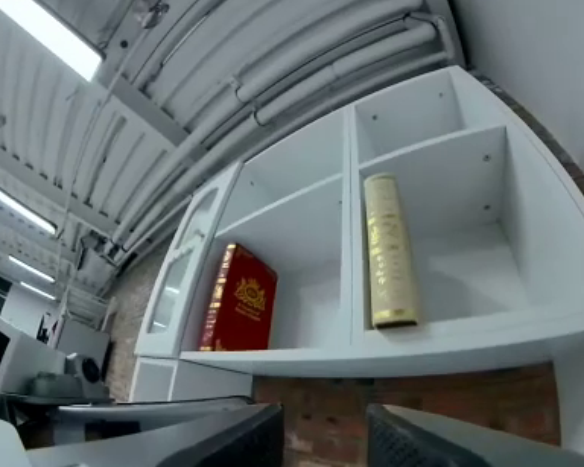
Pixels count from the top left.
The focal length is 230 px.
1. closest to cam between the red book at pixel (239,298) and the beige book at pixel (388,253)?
beige book
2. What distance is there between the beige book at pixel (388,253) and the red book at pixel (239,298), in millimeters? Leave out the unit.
390
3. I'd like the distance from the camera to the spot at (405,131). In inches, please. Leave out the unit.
24.0
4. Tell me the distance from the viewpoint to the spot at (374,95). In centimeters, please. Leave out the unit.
57.1
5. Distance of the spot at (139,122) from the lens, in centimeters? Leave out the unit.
159.4
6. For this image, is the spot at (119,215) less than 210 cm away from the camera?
No
